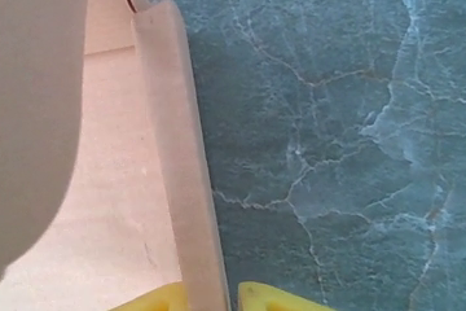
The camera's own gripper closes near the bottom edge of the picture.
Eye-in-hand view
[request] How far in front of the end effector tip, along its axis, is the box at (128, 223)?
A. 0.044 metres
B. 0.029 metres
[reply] B
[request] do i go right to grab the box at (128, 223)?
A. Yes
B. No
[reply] B
